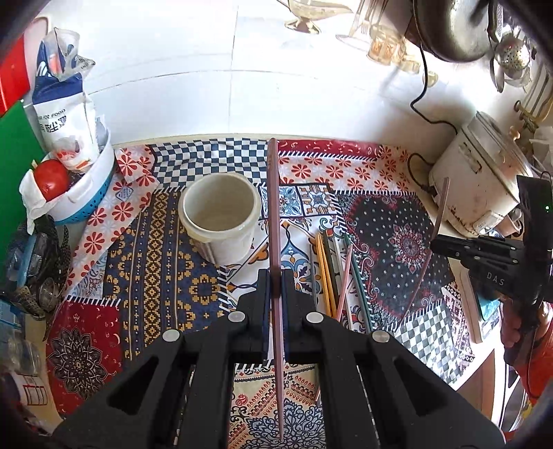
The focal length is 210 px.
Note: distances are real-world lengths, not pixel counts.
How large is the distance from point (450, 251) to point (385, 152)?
1.133 feet

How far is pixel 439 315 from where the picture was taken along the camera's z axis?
0.917ft

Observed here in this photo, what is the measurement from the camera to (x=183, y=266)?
10.51 inches

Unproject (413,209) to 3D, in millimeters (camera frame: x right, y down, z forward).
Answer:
(307, -28, 408)

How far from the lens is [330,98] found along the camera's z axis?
32.9 cm

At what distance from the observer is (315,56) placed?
0.838 ft

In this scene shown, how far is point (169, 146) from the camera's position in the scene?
1.120ft

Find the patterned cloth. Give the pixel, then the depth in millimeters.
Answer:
(166, 249), 274 millimeters

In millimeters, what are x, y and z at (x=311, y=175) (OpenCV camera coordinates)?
(68, -91, 402)

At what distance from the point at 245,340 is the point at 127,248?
28.6 cm

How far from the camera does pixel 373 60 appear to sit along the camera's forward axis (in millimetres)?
258

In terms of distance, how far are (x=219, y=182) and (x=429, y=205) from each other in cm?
48.8

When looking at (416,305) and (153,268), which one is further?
(416,305)

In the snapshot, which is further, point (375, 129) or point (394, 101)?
point (375, 129)

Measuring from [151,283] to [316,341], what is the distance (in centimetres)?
25.8

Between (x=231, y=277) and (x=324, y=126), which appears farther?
(x=324, y=126)

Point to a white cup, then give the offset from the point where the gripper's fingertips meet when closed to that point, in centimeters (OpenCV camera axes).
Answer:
(221,216), offset (-6.8, -4.2, 12.7)

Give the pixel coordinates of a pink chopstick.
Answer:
[273,214]

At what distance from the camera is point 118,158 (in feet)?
0.904

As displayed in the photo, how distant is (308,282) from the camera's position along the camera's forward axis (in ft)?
0.938
